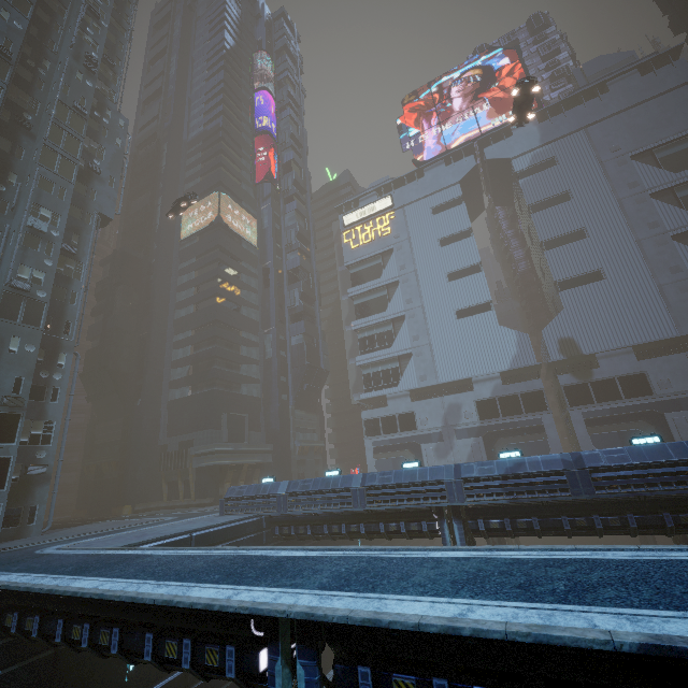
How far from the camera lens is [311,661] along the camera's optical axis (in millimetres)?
6559

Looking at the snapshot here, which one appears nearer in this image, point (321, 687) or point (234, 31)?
point (321, 687)

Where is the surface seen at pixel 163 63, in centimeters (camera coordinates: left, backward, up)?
(3543, -6769, 5510)

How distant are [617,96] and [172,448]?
73.7 m

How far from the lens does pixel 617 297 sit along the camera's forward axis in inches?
1564

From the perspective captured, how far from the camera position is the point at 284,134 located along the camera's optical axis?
6831 cm

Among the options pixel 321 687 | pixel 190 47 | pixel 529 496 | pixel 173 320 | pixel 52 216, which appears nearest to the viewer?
pixel 321 687

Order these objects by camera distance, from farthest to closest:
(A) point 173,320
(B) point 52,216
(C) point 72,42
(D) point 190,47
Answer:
(D) point 190,47 > (A) point 173,320 > (C) point 72,42 > (B) point 52,216

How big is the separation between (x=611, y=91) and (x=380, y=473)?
58879mm

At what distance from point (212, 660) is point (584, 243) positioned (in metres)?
51.9

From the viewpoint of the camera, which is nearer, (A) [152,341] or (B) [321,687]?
(B) [321,687]

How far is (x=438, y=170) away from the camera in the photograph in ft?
183

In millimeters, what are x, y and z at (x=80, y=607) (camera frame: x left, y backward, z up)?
(7372, -9609, -7372)

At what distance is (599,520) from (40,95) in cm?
5551

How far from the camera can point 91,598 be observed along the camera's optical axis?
970cm

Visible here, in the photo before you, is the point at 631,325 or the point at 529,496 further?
the point at 631,325

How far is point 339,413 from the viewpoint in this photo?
7044 cm

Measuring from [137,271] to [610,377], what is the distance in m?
63.3

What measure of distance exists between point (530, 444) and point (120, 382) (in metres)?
51.5

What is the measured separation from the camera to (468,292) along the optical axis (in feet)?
158

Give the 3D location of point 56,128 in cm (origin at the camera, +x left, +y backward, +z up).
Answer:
(2725, -3259, 2042)

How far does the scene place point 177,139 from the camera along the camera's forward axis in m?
61.5

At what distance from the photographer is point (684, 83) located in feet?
139
